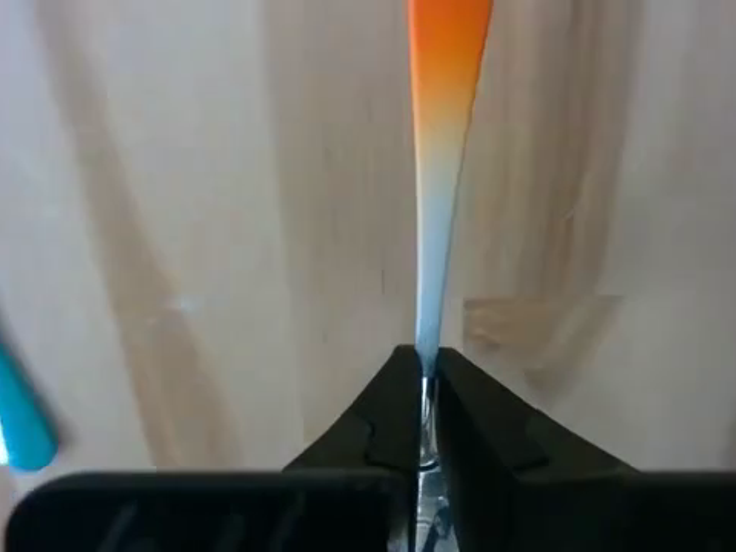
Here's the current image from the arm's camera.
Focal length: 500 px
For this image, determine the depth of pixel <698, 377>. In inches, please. 5.3
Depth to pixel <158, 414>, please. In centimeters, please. 14.2
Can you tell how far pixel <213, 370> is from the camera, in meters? 0.136
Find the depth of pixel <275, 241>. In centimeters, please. 12.1
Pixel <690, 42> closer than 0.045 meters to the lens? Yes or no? No
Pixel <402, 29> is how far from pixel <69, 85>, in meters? 0.072
